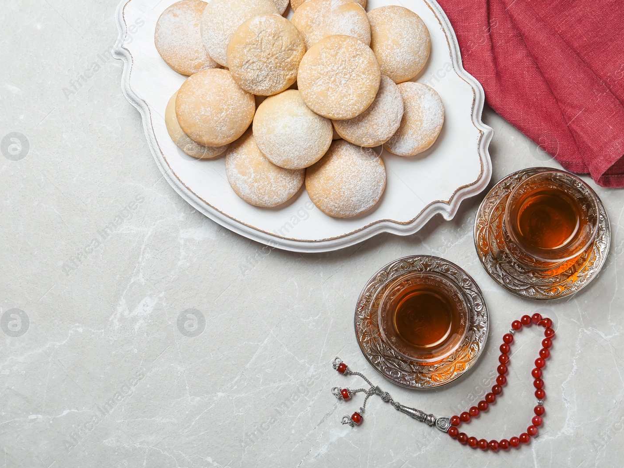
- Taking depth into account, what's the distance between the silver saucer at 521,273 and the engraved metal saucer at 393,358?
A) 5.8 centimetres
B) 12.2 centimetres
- B
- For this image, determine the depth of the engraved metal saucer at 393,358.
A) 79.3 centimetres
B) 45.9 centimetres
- B
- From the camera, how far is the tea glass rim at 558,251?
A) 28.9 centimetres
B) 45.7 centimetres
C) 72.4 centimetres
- B
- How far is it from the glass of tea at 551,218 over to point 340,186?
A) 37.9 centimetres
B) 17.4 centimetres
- B
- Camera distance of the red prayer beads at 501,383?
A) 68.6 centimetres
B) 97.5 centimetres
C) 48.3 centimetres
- C
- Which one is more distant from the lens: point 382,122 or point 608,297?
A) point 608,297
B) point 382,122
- A
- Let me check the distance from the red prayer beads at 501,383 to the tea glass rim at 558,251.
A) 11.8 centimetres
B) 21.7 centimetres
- A
